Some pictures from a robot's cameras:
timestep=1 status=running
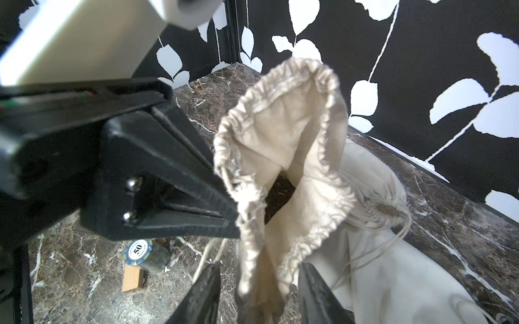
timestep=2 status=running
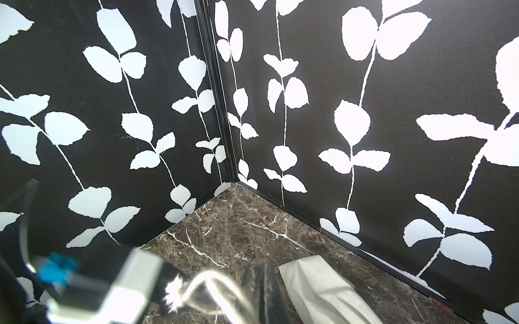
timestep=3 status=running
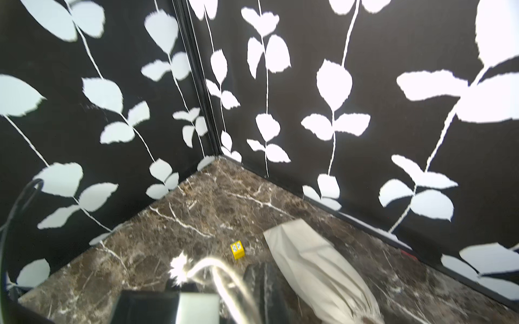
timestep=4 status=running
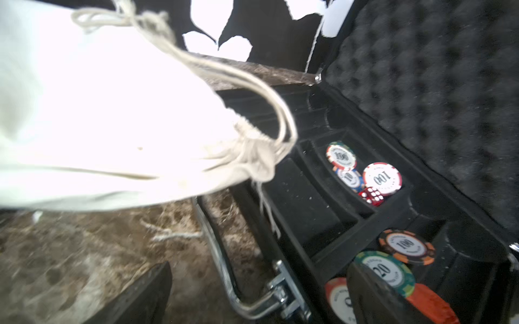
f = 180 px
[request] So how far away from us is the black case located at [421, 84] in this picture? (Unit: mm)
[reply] 211mm.
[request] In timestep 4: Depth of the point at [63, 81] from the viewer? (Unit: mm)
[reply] 100mm.
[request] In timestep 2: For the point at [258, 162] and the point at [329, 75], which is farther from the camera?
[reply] The point at [258, 162].
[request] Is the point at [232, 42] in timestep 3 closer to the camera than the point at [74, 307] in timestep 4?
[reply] No.
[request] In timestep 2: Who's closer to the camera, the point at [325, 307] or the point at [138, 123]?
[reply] The point at [325, 307].
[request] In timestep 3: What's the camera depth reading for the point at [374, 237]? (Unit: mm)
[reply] 519mm.
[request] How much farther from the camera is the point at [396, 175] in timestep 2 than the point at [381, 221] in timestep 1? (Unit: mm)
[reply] 192mm.
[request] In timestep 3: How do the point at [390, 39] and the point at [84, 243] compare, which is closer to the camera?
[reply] The point at [390, 39].
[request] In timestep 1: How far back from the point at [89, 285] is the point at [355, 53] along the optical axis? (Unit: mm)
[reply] 142mm.
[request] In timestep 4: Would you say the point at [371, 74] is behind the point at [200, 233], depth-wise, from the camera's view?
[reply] Yes.
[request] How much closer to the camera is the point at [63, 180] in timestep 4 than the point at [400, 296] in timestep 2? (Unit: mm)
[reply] 365mm.
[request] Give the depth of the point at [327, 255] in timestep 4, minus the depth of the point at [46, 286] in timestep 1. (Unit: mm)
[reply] -156mm.
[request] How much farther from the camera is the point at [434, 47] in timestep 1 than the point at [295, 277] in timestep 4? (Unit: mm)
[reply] 223mm.
